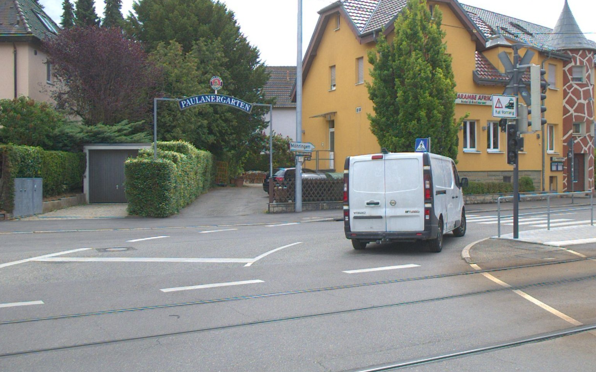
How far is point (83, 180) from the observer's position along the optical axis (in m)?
26.4

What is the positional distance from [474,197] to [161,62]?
1803 centimetres

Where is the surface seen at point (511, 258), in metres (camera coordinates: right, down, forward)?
(3.91, 1.26, 11.37)

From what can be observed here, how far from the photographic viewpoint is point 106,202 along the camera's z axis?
26.7 meters

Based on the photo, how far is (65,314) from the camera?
706cm

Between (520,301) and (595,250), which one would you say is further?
(595,250)

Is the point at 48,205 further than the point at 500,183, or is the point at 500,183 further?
the point at 500,183

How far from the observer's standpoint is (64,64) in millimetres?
29442

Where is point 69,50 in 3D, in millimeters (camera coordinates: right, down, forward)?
(-11088, -6300, 30142)

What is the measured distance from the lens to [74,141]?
2566 cm

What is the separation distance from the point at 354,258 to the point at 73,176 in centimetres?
1724

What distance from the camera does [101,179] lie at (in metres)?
26.6

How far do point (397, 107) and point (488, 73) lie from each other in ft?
22.8

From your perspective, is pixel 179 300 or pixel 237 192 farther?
pixel 237 192

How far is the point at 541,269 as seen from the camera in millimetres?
10064

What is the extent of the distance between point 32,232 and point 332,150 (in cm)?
1977

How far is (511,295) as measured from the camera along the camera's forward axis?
7794mm

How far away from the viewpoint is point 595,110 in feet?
118

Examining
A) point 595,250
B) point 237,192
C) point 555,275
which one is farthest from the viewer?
point 237,192

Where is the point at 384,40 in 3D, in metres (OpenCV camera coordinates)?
(4.03, -6.40, 28.52)

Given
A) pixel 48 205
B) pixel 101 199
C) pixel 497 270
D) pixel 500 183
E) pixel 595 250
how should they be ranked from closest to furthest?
1. pixel 497 270
2. pixel 595 250
3. pixel 48 205
4. pixel 101 199
5. pixel 500 183

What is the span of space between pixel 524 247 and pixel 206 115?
26.1 metres

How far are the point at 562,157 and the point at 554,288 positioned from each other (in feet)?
97.0
